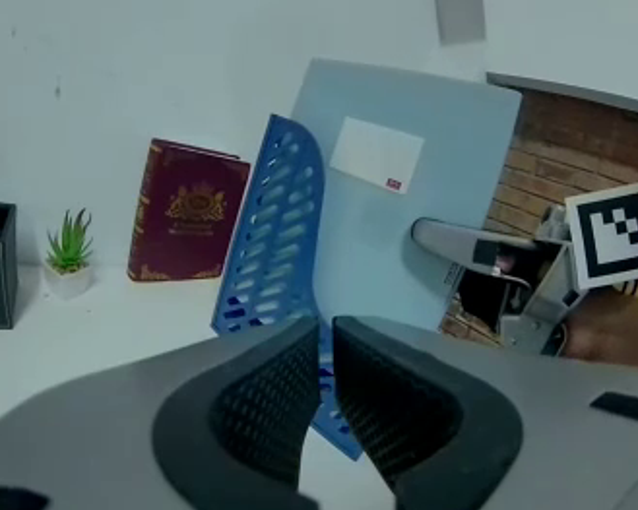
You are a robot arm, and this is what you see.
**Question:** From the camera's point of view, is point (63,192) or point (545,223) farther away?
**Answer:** point (63,192)

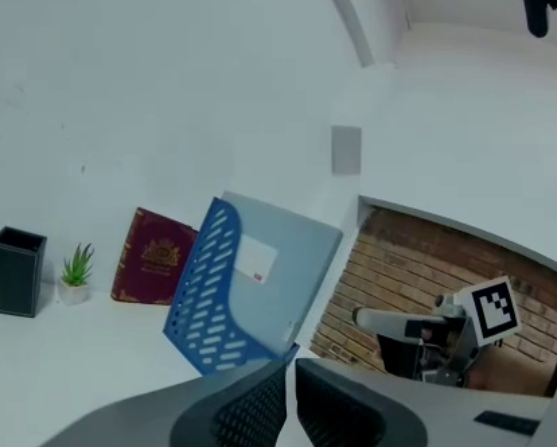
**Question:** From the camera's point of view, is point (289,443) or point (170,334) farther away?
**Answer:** point (170,334)

